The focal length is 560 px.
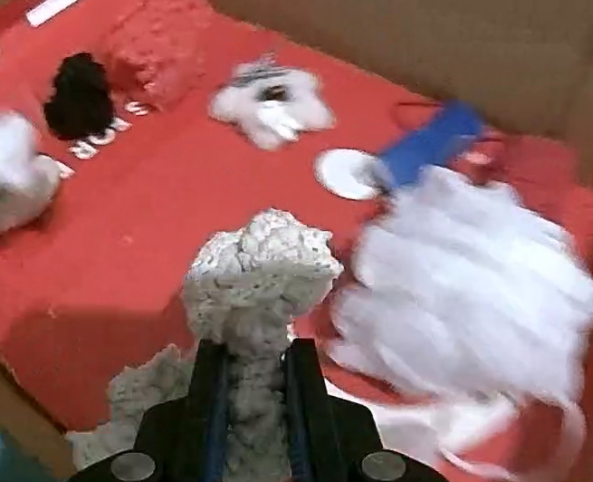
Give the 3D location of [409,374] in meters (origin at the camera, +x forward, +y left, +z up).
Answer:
(0.175, -0.037, -0.043)

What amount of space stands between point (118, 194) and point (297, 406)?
0.614ft

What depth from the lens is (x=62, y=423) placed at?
18.3 cm

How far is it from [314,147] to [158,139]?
80 mm

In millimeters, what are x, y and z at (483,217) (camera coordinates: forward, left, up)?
(179, -62, 7)

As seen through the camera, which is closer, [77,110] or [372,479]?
[372,479]

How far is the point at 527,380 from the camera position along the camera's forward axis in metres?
0.159

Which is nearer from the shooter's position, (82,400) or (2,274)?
(82,400)

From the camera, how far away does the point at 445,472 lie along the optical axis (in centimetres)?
19.1

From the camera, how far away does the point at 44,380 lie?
0.640 feet

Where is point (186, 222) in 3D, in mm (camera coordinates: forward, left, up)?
(248, 49, 8)

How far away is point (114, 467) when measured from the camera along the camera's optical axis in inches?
2.99

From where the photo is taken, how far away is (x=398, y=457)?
3.16 inches

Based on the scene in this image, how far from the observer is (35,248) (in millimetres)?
233

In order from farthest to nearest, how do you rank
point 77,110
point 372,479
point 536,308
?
point 77,110
point 536,308
point 372,479

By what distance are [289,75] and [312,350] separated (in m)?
0.215

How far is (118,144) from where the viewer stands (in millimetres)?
275

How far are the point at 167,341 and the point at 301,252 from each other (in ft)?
0.353

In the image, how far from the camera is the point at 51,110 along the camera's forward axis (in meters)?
0.260

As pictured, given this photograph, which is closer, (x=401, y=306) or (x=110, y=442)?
(x=110, y=442)

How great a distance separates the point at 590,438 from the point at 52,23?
341 mm

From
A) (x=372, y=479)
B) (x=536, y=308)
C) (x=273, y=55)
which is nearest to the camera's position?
(x=372, y=479)

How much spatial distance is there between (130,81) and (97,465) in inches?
9.20
